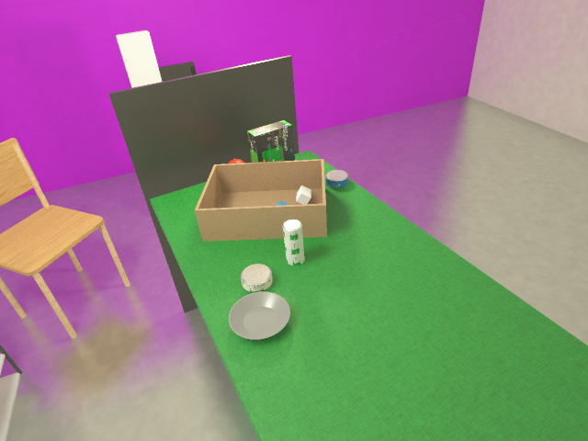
Nearer to camera: the box located at (272,142), or the plate located at (259,315)?
=> the plate
Nearer to camera: the can located at (336,178), or the spot at (277,301)?
=> the spot at (277,301)
Nearer to camera: the spot at (194,315), or the spot at (332,215)?
=> the spot at (332,215)
Nearer to camera: the spot at (288,215), or the spot at (368,423)?
=> the spot at (368,423)
Check whether the distance from the camera to the spot at (287,186) is below 3 m.
=> yep
